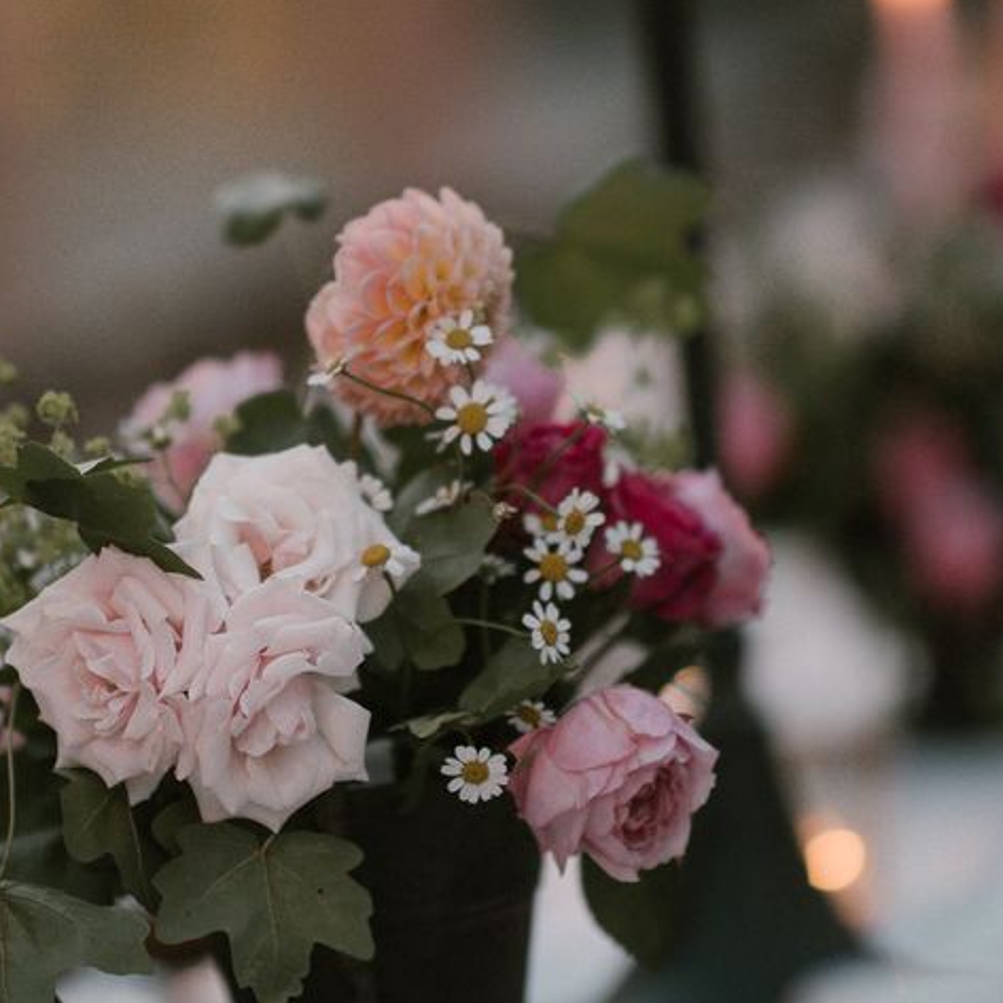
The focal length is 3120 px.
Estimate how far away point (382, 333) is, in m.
0.977
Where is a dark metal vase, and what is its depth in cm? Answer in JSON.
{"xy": [416, 987], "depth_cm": 98.7}
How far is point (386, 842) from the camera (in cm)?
97.0
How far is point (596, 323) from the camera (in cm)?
118.2
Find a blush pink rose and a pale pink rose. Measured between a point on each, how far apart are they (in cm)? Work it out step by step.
Blush pink rose: at (115, 662), depth ≈ 91.9 cm
Pale pink rose: at (274, 707), depth ≈ 91.2 cm
Offset in the image plane ≈ 4.9 cm
Depth offset = 91.9 - 91.2 = 0.7 cm
Straight-line distance = sqrt(offset in the image plane^2 + depth offset^2) = sqrt(4.9^2 + 0.7^2) = 4.9 cm
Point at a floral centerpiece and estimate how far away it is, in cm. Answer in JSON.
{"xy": [329, 664], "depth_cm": 91.1}
